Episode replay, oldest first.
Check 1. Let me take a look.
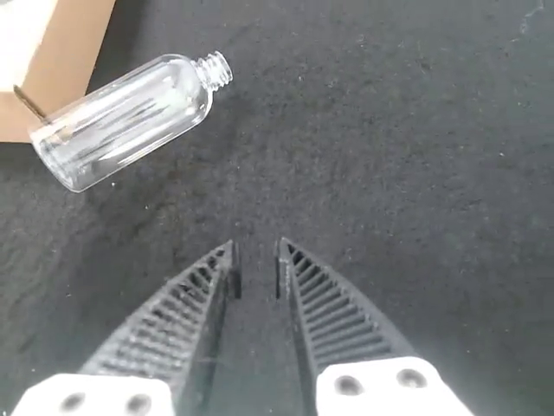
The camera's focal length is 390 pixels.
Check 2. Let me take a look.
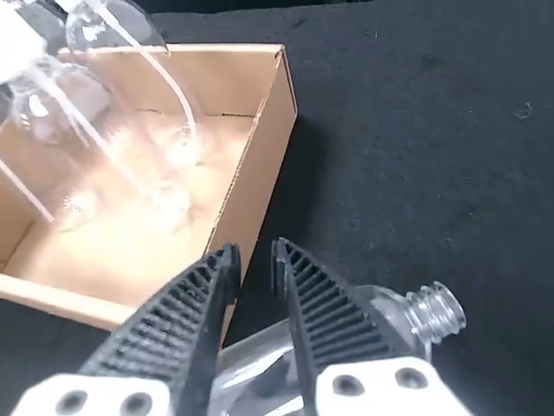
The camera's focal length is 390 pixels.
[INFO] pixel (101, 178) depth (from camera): 26 cm
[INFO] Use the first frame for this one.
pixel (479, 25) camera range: 26 cm
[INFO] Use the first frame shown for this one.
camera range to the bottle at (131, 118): 21 cm
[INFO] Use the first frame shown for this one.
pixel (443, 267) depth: 20 cm
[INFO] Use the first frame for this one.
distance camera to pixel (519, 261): 20 cm
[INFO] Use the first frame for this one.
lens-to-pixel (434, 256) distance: 20 cm
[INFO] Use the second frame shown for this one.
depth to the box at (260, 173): 20 cm
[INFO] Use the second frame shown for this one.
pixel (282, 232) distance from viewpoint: 21 cm
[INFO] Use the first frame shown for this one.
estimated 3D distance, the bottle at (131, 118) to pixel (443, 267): 18 cm
